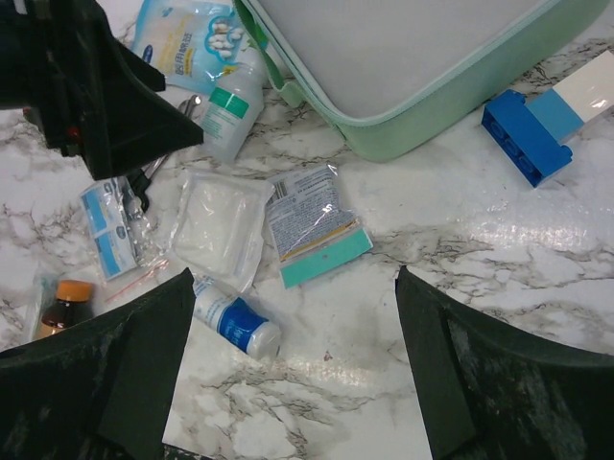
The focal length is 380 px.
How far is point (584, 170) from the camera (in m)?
0.261
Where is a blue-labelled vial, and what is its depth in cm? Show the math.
Position in the image: (238, 321)
Endpoints: (222, 336), (246, 303)
Apparent size = sqrt((246 - 222)^2 + (336 - 303)^2) = 41 px
True size: about 3.3 cm
Depth = focal length * true size / apparent size = 380 * 3.3 / 41 = 30.6 cm
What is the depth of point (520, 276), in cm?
26.8
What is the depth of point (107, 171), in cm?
23.2
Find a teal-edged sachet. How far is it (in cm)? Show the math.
Position in the image: (317, 225)
Endpoints: (289, 174), (330, 269)
Apparent size = sqrt((330 - 289)^2 + (269 - 174)^2) = 103 px
True size: about 8.8 cm
Depth = focal length * true size / apparent size = 380 * 8.8 / 103 = 32.5 cm
